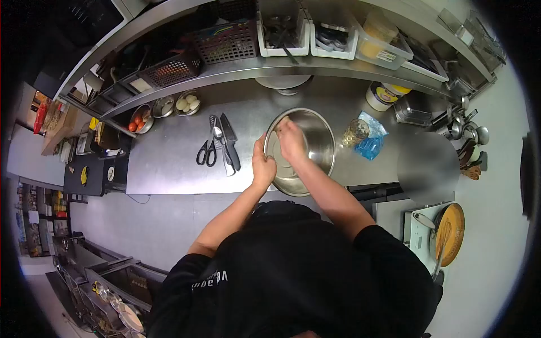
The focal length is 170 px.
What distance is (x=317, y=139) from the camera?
0.73 meters

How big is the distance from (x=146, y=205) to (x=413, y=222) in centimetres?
214.7

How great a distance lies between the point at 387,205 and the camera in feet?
1.91

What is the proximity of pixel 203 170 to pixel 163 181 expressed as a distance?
218mm

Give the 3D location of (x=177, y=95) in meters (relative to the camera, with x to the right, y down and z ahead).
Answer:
(-0.450, -0.394, 0.690)

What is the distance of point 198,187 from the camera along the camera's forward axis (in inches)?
26.74

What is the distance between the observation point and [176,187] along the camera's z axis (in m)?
0.68

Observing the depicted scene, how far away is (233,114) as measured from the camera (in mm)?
709

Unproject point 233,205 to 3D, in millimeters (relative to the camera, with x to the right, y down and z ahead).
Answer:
(-87, 70, 405)

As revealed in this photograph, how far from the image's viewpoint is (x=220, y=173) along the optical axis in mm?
673

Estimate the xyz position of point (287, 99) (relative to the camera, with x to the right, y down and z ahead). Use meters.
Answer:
(0.078, -0.338, 0.705)

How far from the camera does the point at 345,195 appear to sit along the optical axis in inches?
14.78

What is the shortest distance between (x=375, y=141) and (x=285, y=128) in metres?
0.41

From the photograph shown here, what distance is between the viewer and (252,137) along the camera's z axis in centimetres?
68.2

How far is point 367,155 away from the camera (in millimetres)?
642

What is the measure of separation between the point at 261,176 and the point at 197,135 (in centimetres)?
44.5

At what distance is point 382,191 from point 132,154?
1.24 metres
